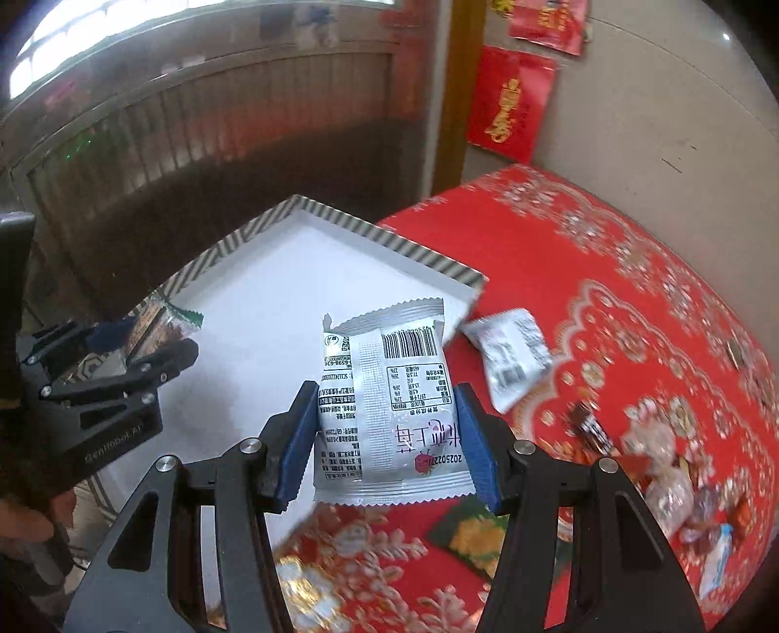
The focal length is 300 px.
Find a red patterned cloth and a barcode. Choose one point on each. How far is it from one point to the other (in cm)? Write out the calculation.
Red patterned cloth: pixel (637, 335), depth ≈ 24.7 cm
Barcode: pixel (404, 344), depth ≈ 11.8 cm
Gap across the image ≈ 27.3 cm
Depth gap = 24.7 - 11.8 = 12.9 cm
Distance = √(gap across the image² + depth gap²) = √(27.3² + 12.9²) = 30.2 cm
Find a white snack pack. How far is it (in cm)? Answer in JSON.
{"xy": [388, 438], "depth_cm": 10.1}
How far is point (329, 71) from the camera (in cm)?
34.6
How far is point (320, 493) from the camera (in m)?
0.098
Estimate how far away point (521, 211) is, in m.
0.380
